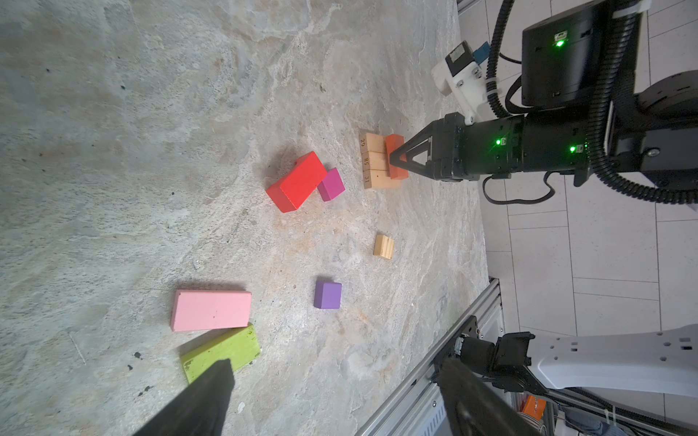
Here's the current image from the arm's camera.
Which half of the frame is the worse place to drop a tool that must not touch the pink rectangle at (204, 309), right or left? -> left
Reading the photo left to right like a line of English text, do you come to the pink rectangle before or after the photo's centre? -> before
Would cropping away the left half of this picture keep the lime green block at (236, 346) in view? -> no
